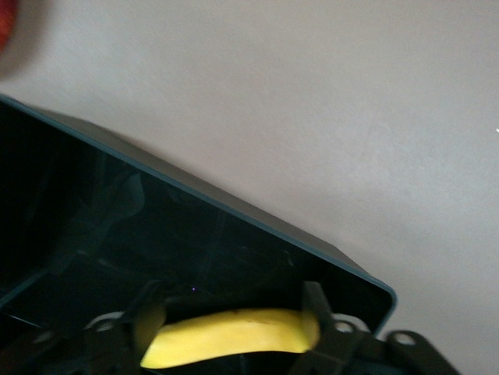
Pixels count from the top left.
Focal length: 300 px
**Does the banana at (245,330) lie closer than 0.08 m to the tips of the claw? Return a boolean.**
False

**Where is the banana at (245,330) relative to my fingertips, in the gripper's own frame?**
Right 0.004 m; down 0.078 m; forward 0.111 m

